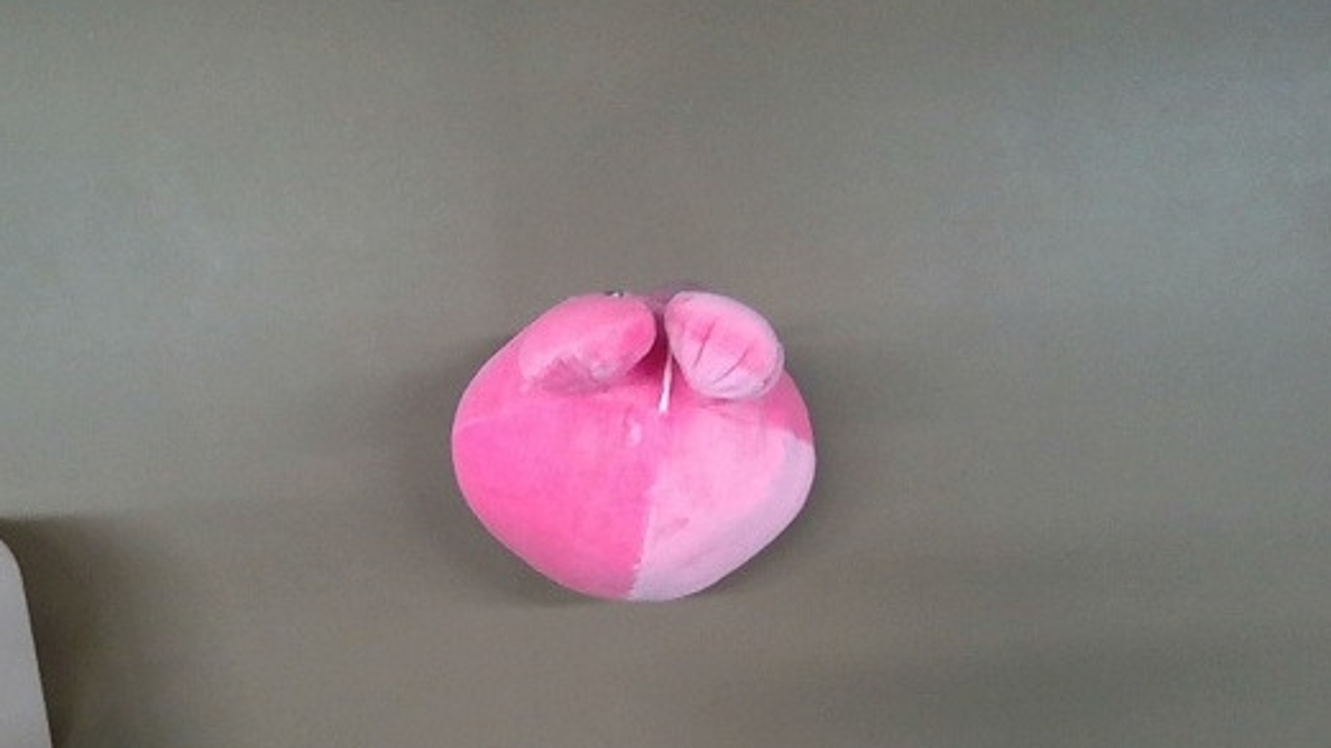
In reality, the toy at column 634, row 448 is 7 in wide.
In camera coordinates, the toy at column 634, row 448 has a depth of 18 in.
